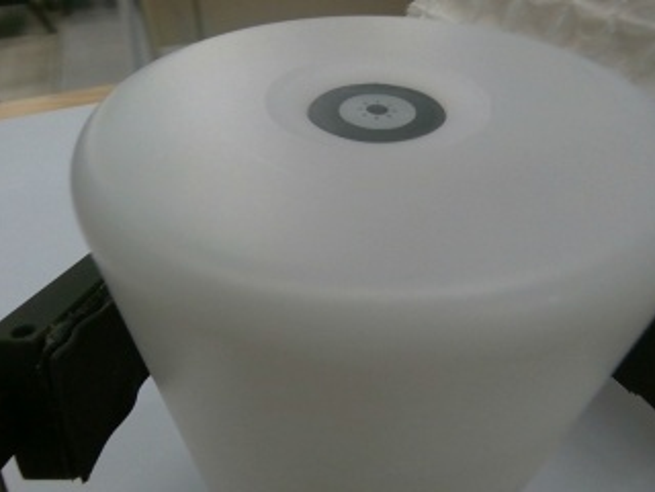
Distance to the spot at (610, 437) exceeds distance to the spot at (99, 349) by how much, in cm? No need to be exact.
8
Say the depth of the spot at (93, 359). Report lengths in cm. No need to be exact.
7
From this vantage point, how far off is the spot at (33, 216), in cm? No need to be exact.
24
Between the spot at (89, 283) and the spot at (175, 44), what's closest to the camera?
spot at (89, 283)
